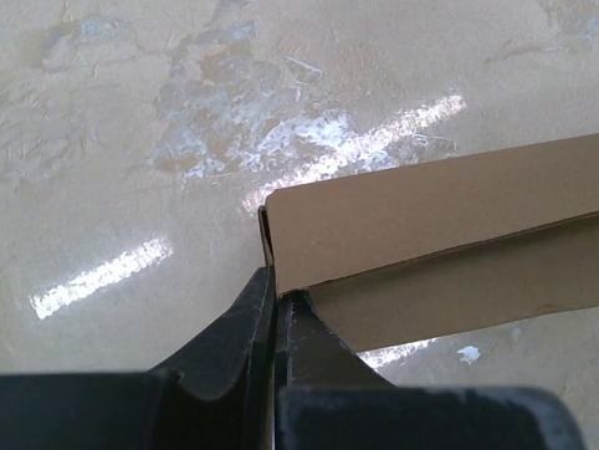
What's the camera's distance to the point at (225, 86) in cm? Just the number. 24.9
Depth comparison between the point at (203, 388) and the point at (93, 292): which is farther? point at (93, 292)
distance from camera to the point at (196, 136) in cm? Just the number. 24.7
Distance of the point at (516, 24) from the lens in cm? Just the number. 25.5
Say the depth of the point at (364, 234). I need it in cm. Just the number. 13.3
